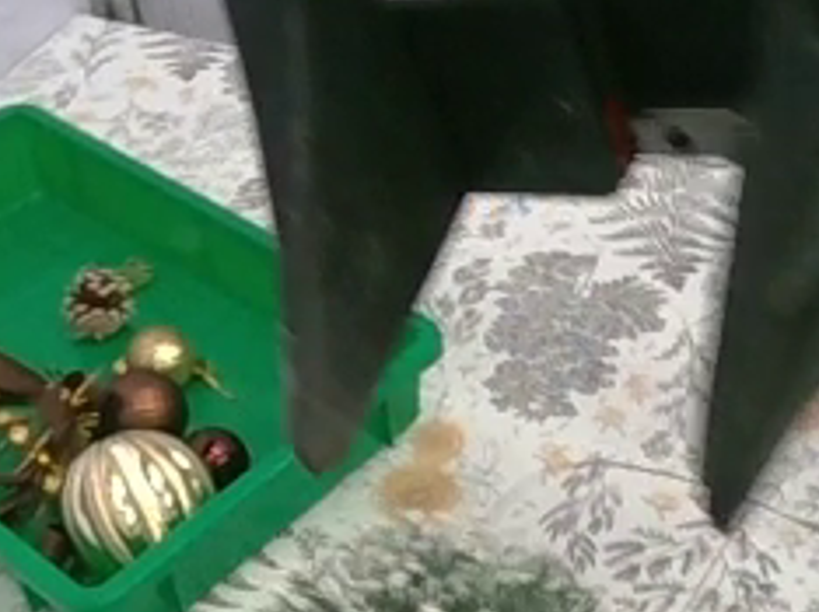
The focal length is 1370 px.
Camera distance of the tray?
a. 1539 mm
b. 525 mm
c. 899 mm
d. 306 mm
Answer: c
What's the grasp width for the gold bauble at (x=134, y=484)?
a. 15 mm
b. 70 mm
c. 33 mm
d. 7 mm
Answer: b
